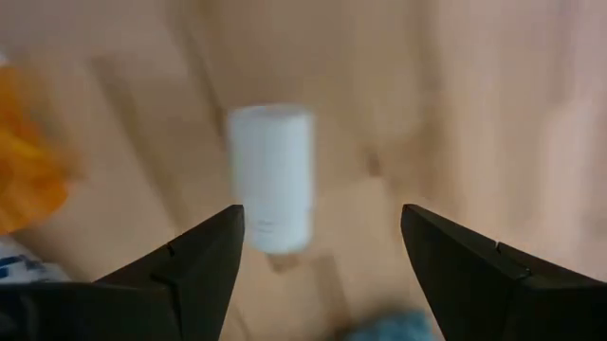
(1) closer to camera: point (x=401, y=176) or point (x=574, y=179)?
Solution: point (x=401, y=176)
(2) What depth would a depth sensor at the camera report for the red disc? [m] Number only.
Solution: No red disc in view.
